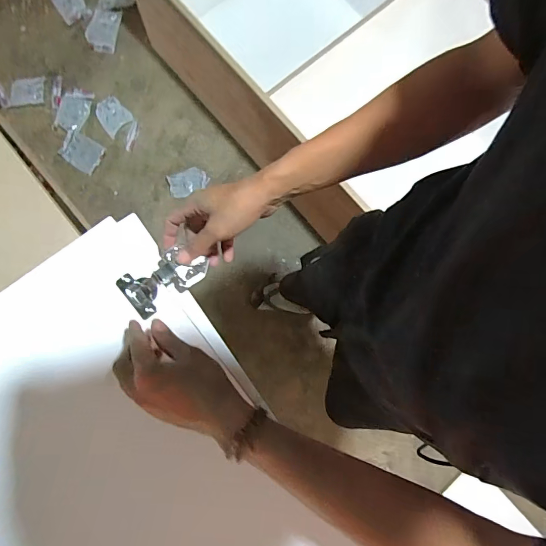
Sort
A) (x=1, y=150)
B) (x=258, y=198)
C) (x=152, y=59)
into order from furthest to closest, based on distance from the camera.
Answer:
(x=152, y=59), (x=1, y=150), (x=258, y=198)

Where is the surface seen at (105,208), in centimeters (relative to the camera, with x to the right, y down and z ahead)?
(-67.0, -25.2, 154.5)

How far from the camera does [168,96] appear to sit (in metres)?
1.700

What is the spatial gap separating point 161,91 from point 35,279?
147.0cm

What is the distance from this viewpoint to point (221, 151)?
1571 millimetres

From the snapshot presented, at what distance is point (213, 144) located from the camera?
158.6 centimetres

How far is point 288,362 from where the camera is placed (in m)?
1.473

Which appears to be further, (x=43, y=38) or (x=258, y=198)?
(x=43, y=38)

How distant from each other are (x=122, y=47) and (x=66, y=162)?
593 millimetres

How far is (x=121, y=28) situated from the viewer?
1.770m

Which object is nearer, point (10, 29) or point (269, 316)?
point (269, 316)

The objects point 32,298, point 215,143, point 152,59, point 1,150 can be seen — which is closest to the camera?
point 32,298

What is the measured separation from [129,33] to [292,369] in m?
1.644

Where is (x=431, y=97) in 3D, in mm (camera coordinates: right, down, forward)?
(145, -160, 365)

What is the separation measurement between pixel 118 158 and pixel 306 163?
1378 millimetres

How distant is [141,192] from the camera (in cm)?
155.1

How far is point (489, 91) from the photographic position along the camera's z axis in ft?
1.156

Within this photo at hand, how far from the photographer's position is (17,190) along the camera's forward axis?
53.2 cm

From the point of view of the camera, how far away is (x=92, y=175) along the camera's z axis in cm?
153.9

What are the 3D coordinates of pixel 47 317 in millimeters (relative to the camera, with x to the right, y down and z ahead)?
(-280, 57, 468)

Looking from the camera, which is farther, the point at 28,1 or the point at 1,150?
the point at 28,1

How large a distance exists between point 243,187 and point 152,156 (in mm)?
1298

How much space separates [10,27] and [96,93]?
1.906ft
